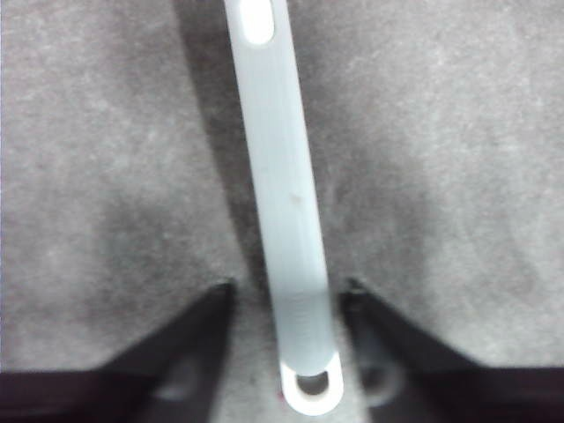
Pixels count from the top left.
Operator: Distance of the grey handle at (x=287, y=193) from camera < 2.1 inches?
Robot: no
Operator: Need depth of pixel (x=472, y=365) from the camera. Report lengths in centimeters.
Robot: That's 8 centimeters.
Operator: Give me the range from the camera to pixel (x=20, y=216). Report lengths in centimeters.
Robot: It's about 13 centimeters away.
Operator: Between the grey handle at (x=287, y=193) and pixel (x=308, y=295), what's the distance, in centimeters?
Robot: Around 3 centimeters, point to point.
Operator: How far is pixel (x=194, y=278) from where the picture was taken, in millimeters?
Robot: Pixel (x=194, y=278) sits about 131 millimeters away.
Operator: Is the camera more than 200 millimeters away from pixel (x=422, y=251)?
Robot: no
